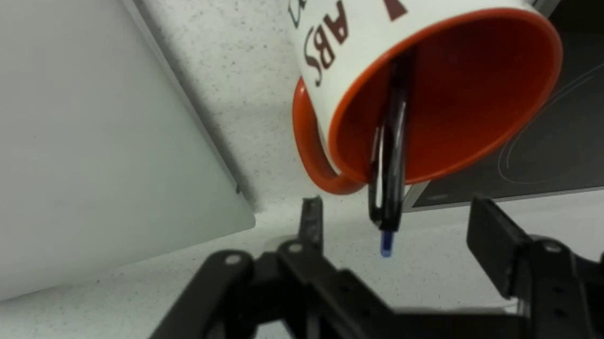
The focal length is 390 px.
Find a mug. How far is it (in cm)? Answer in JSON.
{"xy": [483, 42], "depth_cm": 15.3}
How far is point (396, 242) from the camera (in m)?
0.444
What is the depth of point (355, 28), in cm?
12.2
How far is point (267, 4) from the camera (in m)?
0.194
